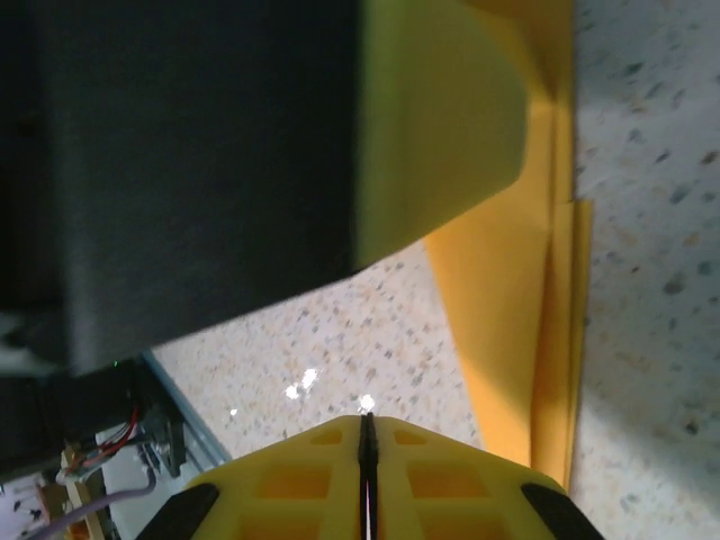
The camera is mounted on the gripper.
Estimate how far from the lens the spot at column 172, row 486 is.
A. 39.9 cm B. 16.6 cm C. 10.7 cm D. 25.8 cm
A
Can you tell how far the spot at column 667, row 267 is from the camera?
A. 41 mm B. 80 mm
B
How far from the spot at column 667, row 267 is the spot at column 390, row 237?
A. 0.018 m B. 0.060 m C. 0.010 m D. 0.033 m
B
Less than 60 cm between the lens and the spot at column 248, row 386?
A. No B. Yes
B
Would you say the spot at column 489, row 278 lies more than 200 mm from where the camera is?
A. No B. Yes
A
